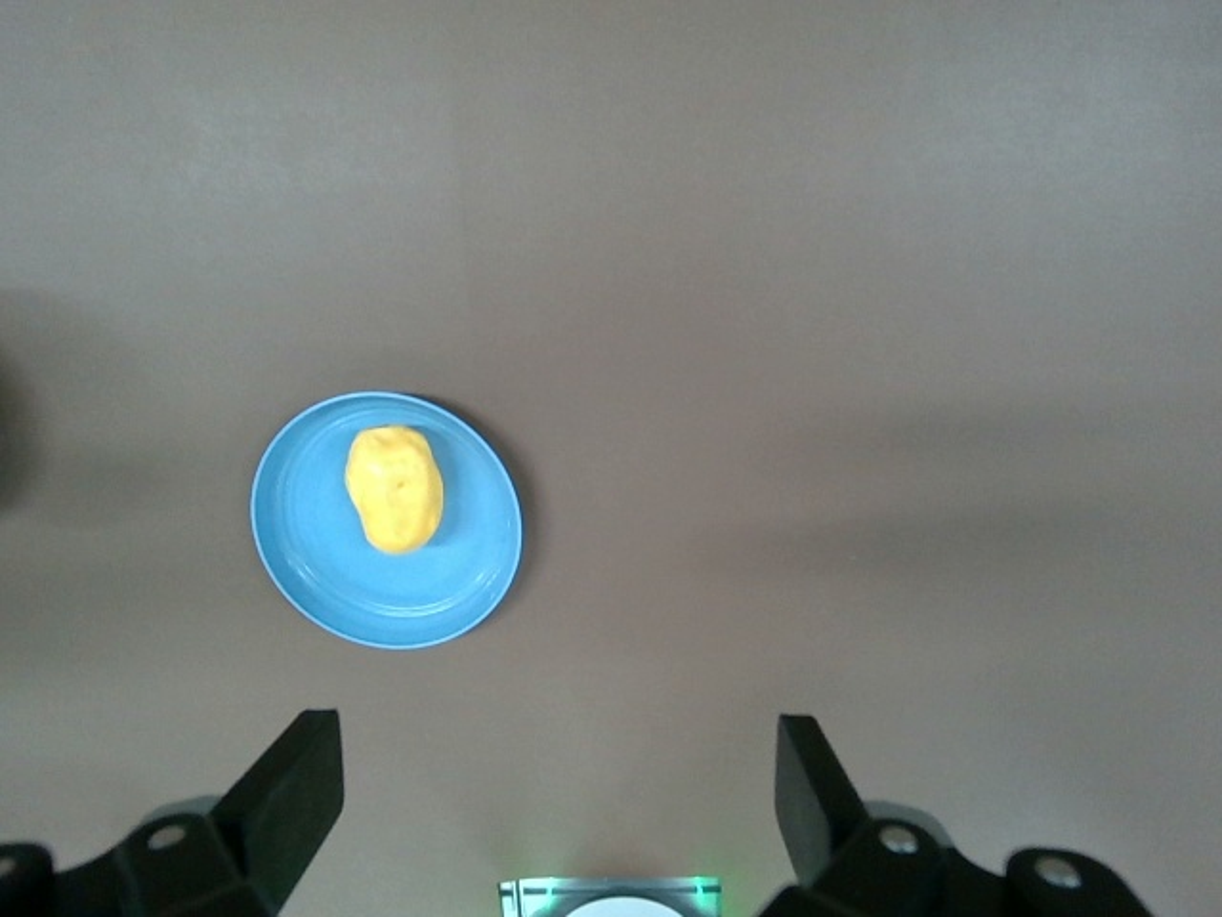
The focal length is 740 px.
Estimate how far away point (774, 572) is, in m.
0.561
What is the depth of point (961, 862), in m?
0.106
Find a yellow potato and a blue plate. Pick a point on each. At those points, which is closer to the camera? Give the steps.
Yellow potato: pixel (392, 476), depth ≈ 49.5 cm
Blue plate: pixel (413, 600), depth ≈ 57.0 cm
Comparison: 49.5 < 57.0
Closer to the camera: yellow potato
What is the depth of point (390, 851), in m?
0.639
